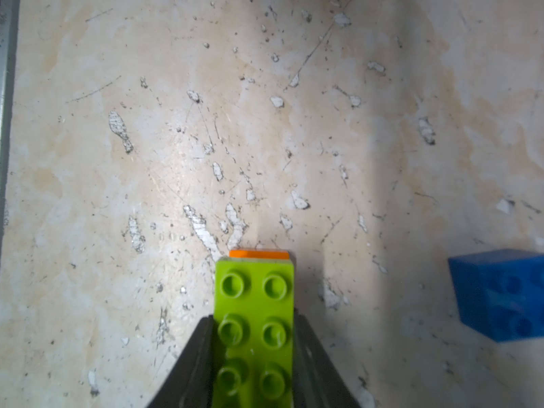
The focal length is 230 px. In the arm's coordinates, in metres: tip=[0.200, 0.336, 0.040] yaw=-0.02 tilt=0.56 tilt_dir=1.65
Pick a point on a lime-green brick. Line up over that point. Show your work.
Lime-green brick: pixel (253, 283)
Where the gripper would land: (246, 329)
Error right in the picture ≈ 0.004 m
Error up in the picture ≈ 0.021 m
Picture right, in the arm's axes = (cos(yaw), sin(yaw)) = (cos(-0.02), sin(-0.02)) = (1.000, -0.020)
Picture up, in the arm's axes = (-sin(yaw), cos(yaw)) = (0.020, 1.000)
Move = error right * picture right + error up * picture up = 0.004 * (1.000, -0.020) + 0.021 * (0.020, 1.000) = (0.004, 0.021) m
Goal = tip + move = (0.200, 0.336) + (0.004, 0.021) = (0.204, 0.357) m
Distance to move = sqrt(0.004^2 + 0.021^2) = 0.021 m
Lined up before moving (within 0.02 m)? 0.021 >= 0.02, so no
